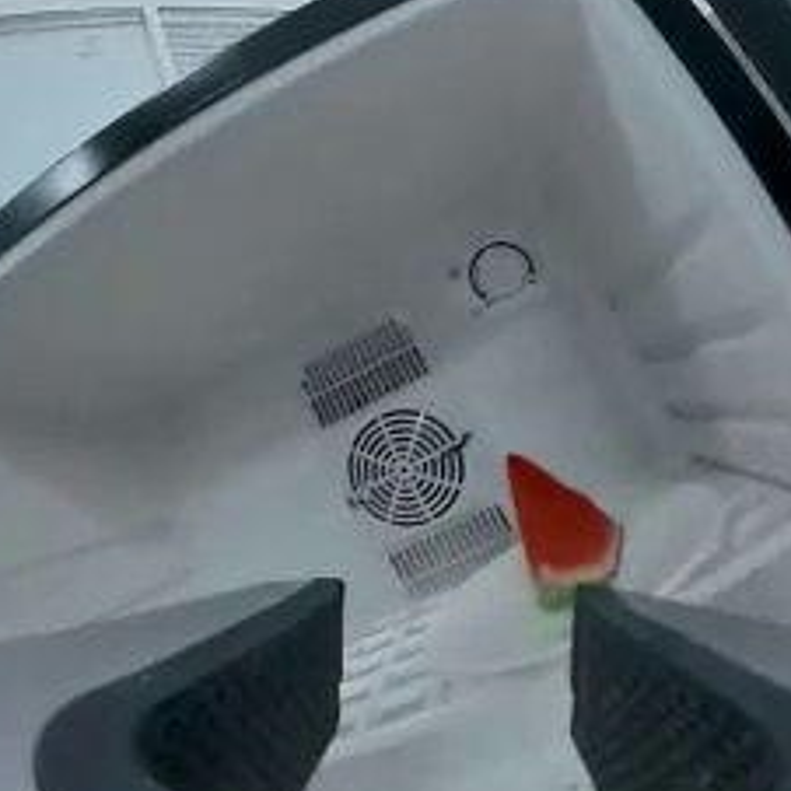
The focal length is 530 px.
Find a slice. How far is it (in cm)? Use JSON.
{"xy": [558, 530], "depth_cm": 21.8}
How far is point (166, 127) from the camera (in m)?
0.170
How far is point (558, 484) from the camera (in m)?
0.235
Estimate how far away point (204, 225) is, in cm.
21.9
